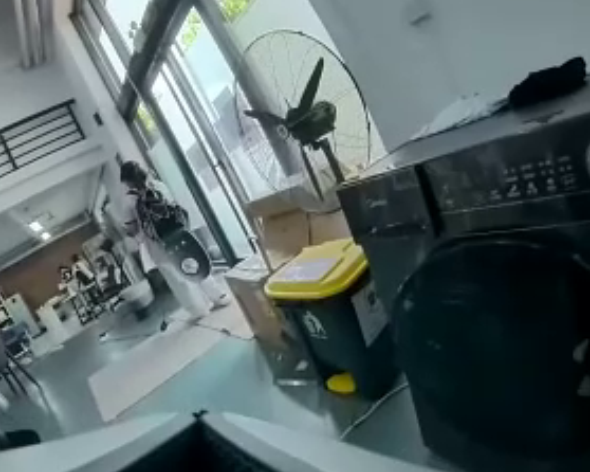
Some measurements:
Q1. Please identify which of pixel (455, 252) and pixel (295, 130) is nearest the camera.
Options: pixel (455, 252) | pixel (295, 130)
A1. pixel (455, 252)

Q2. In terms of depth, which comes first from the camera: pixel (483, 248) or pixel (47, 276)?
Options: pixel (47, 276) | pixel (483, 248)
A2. pixel (483, 248)

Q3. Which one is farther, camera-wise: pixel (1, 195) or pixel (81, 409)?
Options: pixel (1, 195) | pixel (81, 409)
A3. pixel (1, 195)

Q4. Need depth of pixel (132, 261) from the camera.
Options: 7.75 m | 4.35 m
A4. 4.35 m

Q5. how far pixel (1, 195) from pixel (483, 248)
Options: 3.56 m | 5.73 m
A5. 5.73 m

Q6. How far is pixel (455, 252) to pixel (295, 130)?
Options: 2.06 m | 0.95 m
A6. 0.95 m

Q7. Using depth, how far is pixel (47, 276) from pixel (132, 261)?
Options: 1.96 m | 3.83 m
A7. 1.96 m

